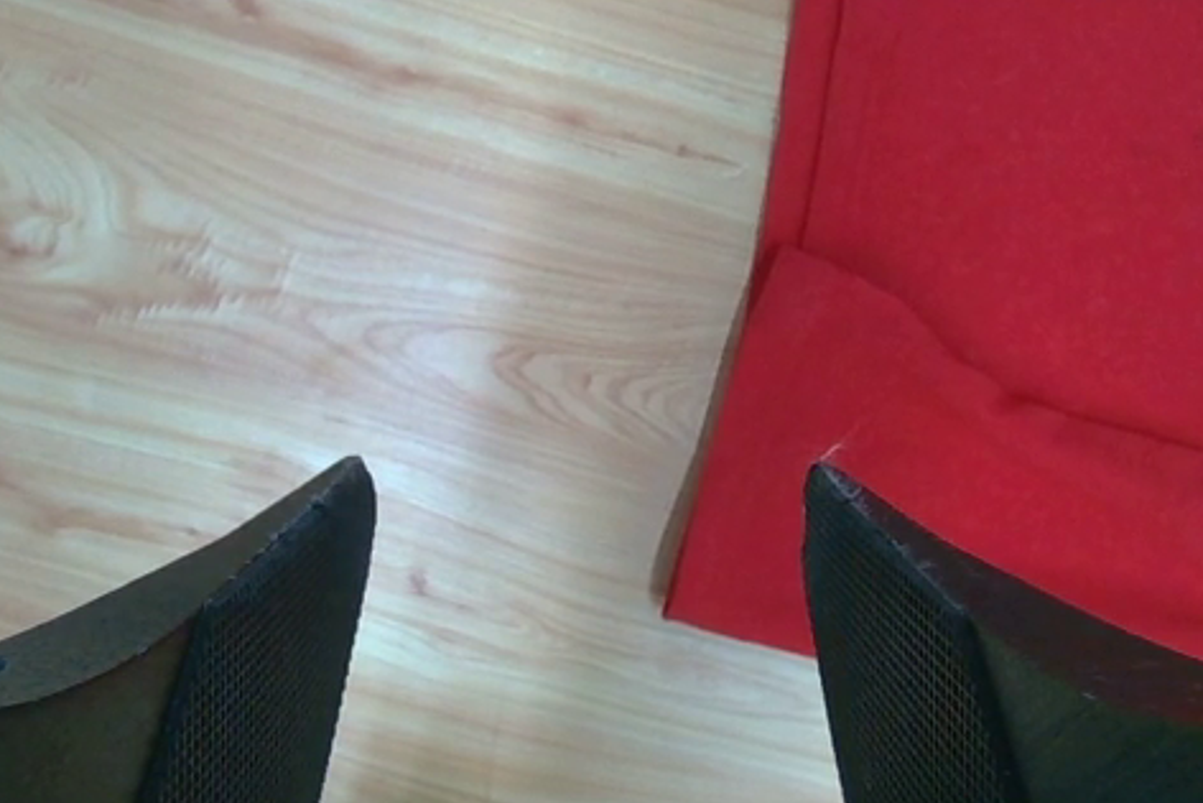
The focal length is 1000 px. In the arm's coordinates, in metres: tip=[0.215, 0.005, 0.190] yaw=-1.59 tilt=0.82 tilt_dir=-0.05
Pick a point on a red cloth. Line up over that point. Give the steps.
Red cloth: at (1071, 304)
Where the gripper would land: (572, 393)
Error right in the picture ≈ 0.168 m
Error up in the picture ≈ 0.031 m
Picture right, in the arm's axes = (cos(yaw), sin(yaw)) = (cos(-1.59), sin(-1.59)) = (-0.019, -1.000)
Picture up, in the arm's axes = (-sin(yaw), cos(yaw)) = (1.000, -0.019)
Move = error right · picture right + error up · picture up = 0.168 · (-0.019, -1.000) + 0.031 · (1.000, -0.019) = (0.028, -0.169) m
New position = tip + move = (0.215, 0.005) + (0.028, -0.169) = (0.243, -0.164) m
Length of the move = √(0.028² + (-0.169)²) = 0.171 m
Lined up to begin with (within 0.02 m)? 0.171 ≥ 0.02, so no
